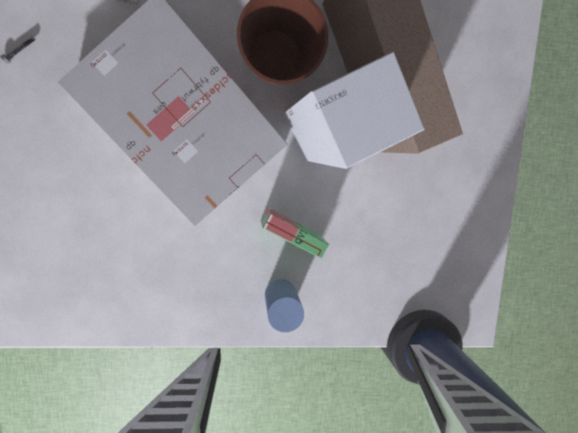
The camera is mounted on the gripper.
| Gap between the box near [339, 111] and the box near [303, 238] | 7 cm |
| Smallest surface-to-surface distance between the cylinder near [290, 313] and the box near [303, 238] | 5 cm |
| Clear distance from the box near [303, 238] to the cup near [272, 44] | 13 cm |
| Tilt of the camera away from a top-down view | 11 degrees |
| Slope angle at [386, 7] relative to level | 0 degrees |
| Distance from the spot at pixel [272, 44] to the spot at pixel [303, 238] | 21 cm |
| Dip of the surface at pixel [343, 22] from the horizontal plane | 90 degrees |
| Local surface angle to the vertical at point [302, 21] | 9 degrees |
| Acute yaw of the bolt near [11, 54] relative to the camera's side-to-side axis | 36 degrees |
